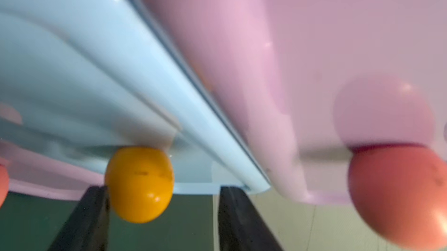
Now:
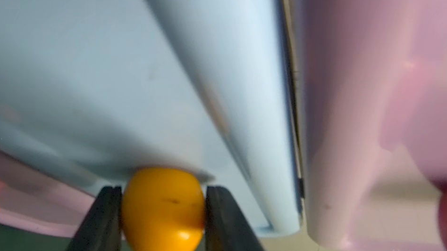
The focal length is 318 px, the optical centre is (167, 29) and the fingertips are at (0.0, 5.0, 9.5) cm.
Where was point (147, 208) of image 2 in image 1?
[122, 180]
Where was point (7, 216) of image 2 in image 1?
[18, 185]
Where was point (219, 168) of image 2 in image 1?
[185, 147]
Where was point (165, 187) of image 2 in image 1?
[136, 163]
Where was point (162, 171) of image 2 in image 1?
[135, 151]
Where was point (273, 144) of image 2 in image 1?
[212, 131]
